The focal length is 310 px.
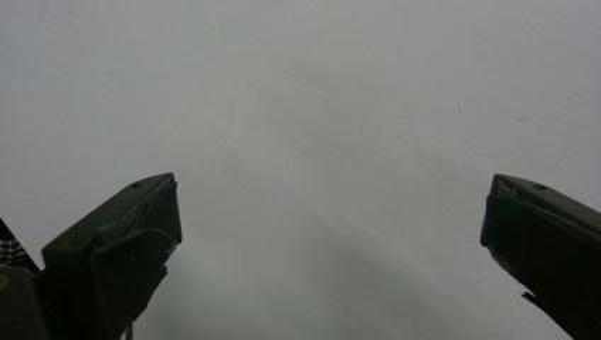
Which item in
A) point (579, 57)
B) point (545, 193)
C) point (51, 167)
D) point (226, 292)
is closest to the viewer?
point (545, 193)

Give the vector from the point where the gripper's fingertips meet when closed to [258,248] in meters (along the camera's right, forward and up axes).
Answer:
(-0.028, 0.030, -0.028)

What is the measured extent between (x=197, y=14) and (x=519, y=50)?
0.21 metres

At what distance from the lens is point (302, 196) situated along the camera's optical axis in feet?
0.50

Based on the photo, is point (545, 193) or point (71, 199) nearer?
point (545, 193)

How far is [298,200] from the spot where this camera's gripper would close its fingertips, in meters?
0.04

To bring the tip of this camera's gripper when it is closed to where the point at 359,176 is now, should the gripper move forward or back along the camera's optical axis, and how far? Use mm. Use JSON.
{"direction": "forward", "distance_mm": 44}

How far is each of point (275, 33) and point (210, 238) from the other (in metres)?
0.13

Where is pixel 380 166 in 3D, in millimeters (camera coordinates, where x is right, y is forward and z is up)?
(42, 159, 2)

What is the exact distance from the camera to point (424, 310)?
5.20 inches

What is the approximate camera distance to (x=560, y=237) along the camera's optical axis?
0.205 ft

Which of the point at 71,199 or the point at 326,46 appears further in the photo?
the point at 326,46

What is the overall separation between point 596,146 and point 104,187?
258 millimetres

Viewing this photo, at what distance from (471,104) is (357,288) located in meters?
0.12

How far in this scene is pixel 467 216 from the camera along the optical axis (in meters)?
0.15

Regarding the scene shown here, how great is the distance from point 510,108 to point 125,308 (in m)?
0.20

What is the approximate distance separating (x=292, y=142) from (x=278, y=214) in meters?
0.04

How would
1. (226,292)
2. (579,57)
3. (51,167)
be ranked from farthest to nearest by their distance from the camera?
(579,57), (51,167), (226,292)

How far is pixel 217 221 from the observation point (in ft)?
0.48

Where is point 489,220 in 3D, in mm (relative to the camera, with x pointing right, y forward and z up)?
(51, 81, -13)

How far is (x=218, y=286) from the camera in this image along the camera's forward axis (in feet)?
0.45

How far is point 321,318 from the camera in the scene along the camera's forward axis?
131mm

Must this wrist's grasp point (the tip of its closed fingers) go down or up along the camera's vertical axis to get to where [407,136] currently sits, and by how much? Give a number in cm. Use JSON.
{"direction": "up", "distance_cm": 2.7}

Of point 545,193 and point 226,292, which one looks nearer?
point 545,193

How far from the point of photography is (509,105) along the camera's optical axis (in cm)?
17.4

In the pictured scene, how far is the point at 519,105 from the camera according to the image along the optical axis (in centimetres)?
17.4

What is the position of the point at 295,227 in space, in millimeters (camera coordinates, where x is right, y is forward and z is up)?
(-2, 146, -27)
